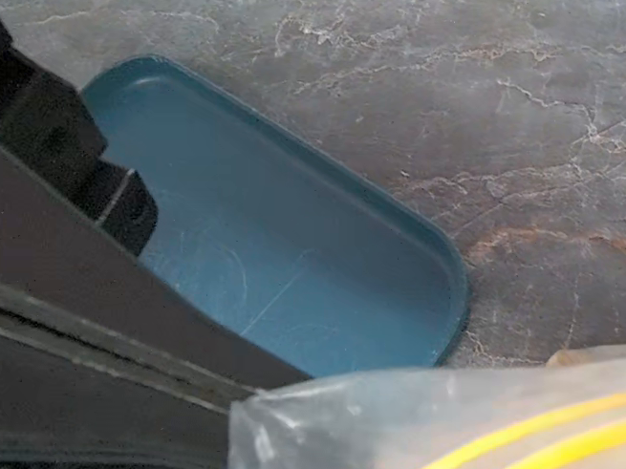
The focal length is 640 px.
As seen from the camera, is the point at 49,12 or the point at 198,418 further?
the point at 49,12

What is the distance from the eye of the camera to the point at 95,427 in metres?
0.107

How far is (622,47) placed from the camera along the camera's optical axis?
27.7 centimetres

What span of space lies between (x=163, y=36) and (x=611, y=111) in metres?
0.279

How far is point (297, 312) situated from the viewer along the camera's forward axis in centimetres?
28.8

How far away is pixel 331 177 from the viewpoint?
31.4cm

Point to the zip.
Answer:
[530, 443]

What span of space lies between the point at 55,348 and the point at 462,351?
0.165 metres

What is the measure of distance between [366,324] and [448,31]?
15.6cm

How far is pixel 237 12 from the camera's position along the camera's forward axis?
42.2 centimetres

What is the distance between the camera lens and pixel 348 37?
36.7 cm

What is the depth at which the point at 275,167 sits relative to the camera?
1.103 feet

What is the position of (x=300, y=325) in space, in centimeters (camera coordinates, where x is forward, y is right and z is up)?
(28.3, -0.3, -3.5)

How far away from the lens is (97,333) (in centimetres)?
11.1

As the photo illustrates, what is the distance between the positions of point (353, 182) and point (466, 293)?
0.259 feet

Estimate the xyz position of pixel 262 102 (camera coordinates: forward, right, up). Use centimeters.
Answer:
(37.3, -2.1, 6.4)

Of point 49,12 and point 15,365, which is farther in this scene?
point 49,12
